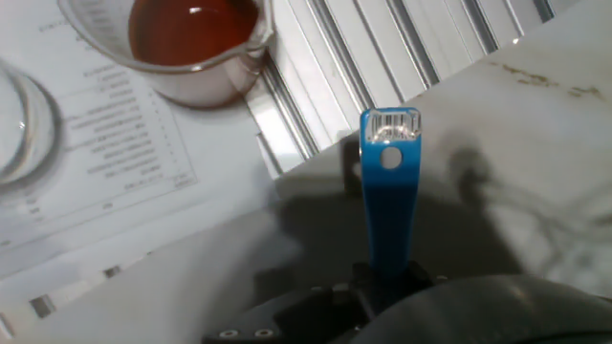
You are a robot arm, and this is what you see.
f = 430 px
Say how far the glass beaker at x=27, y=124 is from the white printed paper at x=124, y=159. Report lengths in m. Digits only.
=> 0.051
